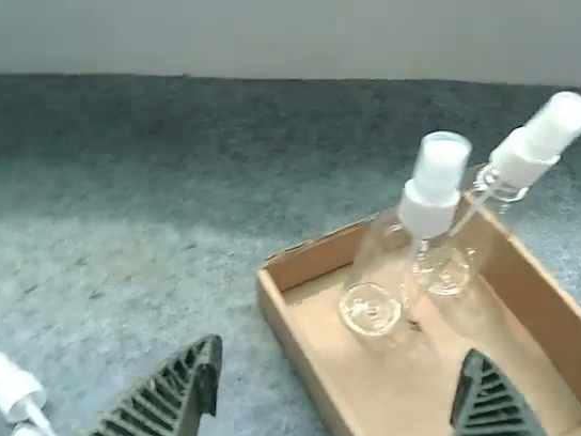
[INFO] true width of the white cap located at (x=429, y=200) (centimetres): 2.1
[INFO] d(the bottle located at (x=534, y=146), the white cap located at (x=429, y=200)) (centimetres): 5.5
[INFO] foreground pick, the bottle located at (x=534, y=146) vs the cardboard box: bottle
